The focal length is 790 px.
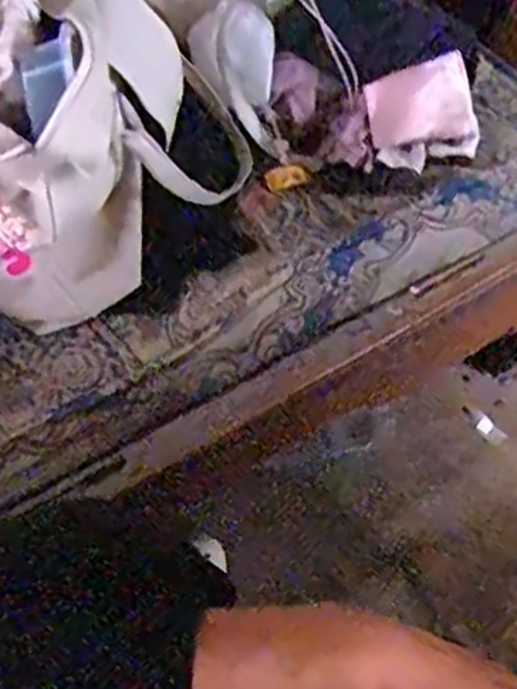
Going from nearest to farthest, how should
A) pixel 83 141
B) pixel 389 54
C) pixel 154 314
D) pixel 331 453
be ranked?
pixel 83 141 < pixel 154 314 < pixel 331 453 < pixel 389 54

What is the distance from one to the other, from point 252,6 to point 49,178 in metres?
0.350

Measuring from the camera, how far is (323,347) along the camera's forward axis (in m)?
0.732

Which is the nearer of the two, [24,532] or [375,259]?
[24,532]

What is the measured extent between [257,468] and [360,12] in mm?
469

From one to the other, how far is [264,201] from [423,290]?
17.3 centimetres

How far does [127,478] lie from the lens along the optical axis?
0.672 metres

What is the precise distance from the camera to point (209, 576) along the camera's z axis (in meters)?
0.713

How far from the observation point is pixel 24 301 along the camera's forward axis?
2.021 ft

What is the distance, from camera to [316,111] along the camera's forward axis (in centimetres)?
79.5

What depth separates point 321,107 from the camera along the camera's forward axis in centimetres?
79.5

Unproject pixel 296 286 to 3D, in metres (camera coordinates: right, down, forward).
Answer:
(0.033, -0.050, 0.706)

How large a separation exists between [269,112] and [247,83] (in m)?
0.034

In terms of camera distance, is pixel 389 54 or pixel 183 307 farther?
pixel 389 54

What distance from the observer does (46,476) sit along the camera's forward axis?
0.629 meters

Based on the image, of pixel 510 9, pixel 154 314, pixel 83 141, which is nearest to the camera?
pixel 83 141

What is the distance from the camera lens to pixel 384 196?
2.531 feet

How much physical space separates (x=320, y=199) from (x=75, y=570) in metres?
0.410

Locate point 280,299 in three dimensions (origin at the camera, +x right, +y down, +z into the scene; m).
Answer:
(0.019, -0.038, 0.698)

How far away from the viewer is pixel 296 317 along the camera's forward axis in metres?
0.708

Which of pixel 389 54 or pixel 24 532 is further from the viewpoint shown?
pixel 389 54

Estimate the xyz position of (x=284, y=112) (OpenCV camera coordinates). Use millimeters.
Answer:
(25, -219, 794)

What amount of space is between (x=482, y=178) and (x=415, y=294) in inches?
5.32
